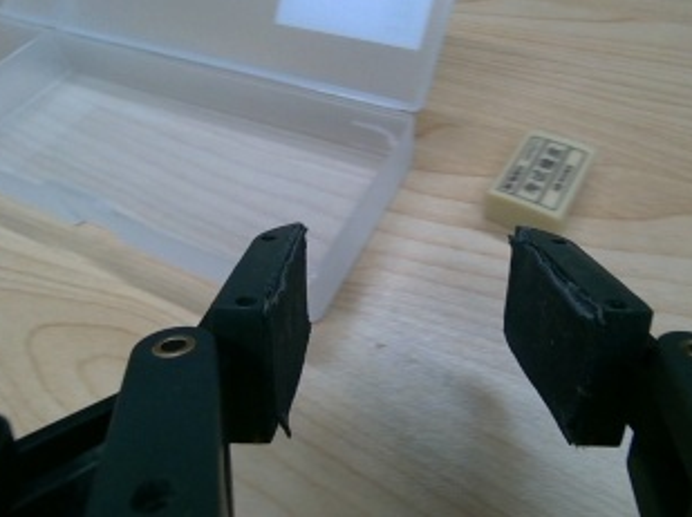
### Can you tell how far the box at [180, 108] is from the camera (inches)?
7.8 inches.

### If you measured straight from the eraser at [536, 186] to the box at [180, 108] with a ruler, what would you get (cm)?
14.3 centimetres.

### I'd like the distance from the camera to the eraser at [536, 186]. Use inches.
5.6 inches.

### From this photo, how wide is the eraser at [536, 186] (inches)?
0.8 inches.

